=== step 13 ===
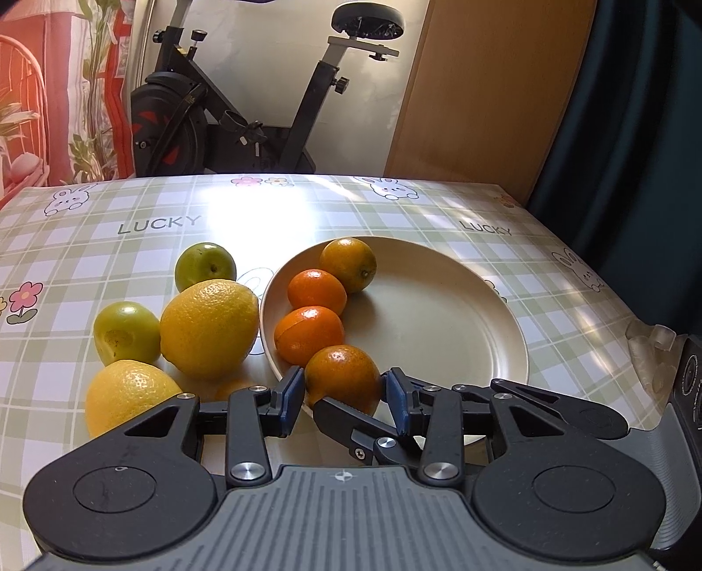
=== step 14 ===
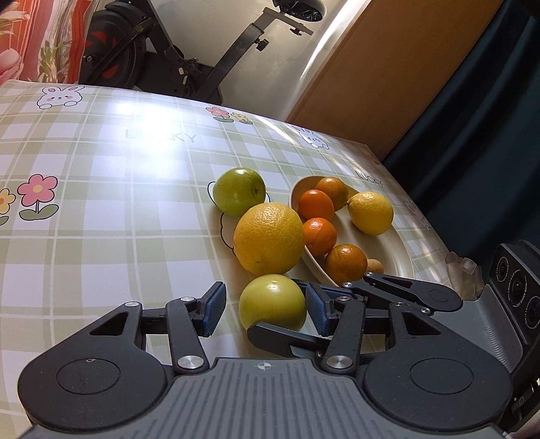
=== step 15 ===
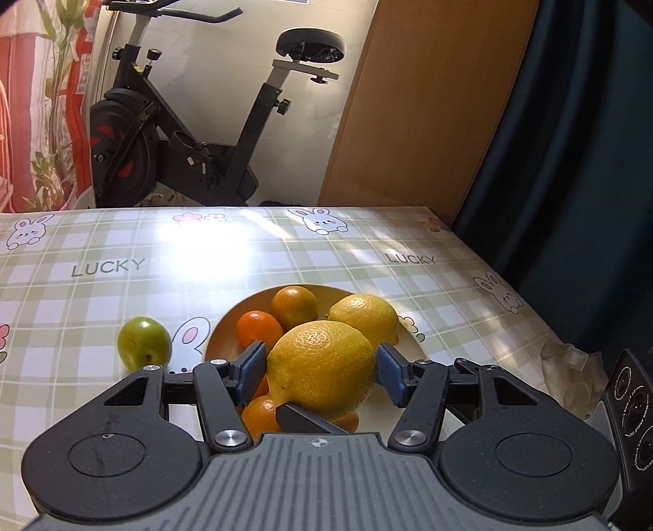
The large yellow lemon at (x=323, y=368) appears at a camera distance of 12.8 centimetres.
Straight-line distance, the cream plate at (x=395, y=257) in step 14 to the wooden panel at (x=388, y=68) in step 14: 49.5 centimetres.
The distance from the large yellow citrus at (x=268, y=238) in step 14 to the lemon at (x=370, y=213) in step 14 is 16.6 centimetres.
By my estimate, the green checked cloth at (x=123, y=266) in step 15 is 27.2 centimetres from the camera.
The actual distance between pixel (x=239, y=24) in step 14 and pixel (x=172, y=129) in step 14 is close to 102.6 centimetres.
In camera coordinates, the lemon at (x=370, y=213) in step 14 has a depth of 27.8 centimetres.
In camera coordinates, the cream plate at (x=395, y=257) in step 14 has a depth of 29.8 centimetres.
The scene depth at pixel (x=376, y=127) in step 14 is 60.7 centimetres.
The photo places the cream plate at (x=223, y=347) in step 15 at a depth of 22.2 centimetres.
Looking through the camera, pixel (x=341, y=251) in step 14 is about 21.0 centimetres away.
